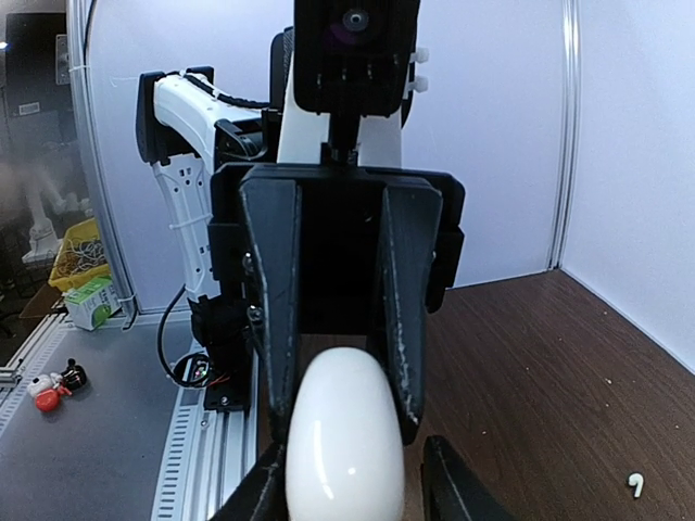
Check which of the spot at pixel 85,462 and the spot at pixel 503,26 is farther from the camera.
the spot at pixel 503,26
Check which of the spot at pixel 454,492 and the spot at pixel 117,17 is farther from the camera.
the spot at pixel 117,17
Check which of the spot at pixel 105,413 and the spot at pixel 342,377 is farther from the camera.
the spot at pixel 105,413
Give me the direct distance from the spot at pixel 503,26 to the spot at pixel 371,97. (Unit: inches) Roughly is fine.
~29 inches
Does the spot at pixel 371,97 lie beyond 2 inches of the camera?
yes
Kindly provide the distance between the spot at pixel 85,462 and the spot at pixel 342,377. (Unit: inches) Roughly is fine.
~21 inches
